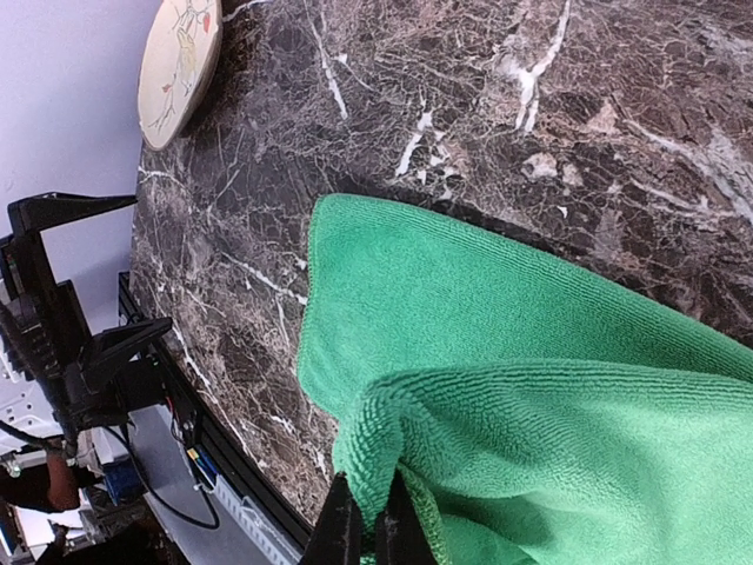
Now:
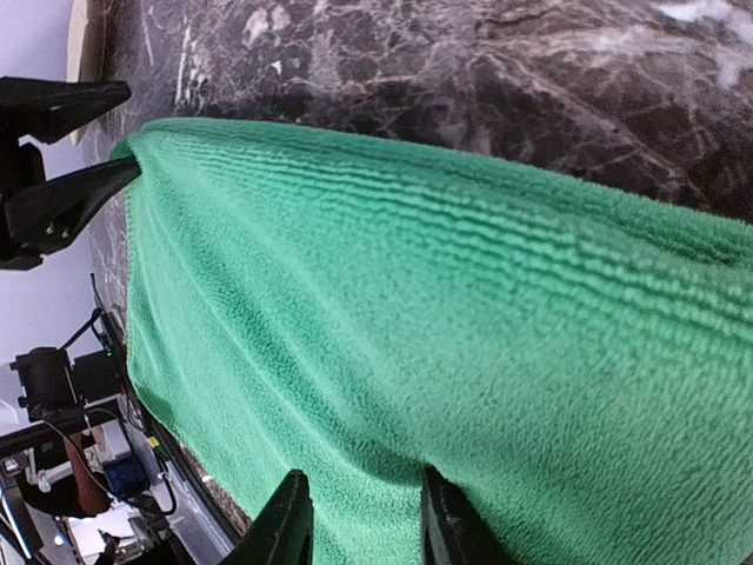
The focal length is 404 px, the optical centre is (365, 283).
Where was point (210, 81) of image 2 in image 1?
[465, 180]
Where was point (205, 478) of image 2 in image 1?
[291, 494]
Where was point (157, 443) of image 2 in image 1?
[198, 455]
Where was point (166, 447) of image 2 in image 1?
[221, 462]
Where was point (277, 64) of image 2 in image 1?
[563, 209]
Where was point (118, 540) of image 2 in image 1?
[66, 531]
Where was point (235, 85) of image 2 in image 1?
[507, 201]
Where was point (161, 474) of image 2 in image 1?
[198, 486]
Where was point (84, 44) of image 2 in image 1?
[210, 51]
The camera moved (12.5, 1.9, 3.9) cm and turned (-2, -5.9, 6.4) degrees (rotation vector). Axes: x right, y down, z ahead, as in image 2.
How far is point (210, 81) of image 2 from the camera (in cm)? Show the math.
In image 1: (465, 180)
Lens distortion: too large to triangulate
Estimated depth ≈ 14.2 cm
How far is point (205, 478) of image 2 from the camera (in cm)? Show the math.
In image 1: (291, 494)
Lens distortion: too large to triangulate
Estimated depth ≈ 29.2 cm
